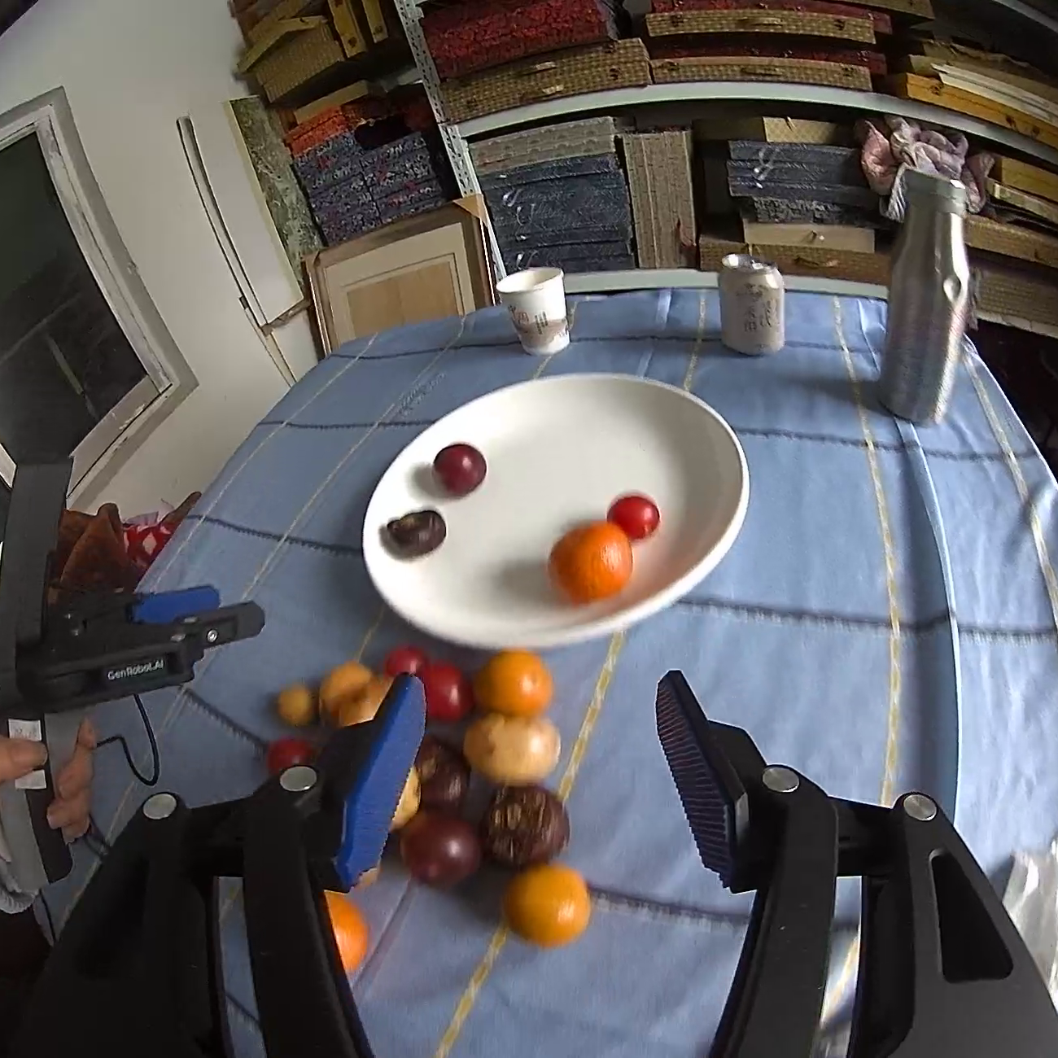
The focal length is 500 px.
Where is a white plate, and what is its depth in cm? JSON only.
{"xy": [564, 446], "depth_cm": 38.3}
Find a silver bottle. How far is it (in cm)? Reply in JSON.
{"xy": [926, 321], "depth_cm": 26.5}
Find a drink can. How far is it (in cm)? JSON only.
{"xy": [749, 284], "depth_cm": 37.6}
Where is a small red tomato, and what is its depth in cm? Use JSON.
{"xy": [447, 684], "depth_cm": 24.7}
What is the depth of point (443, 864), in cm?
18.2
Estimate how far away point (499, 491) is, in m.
0.365
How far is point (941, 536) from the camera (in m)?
0.242
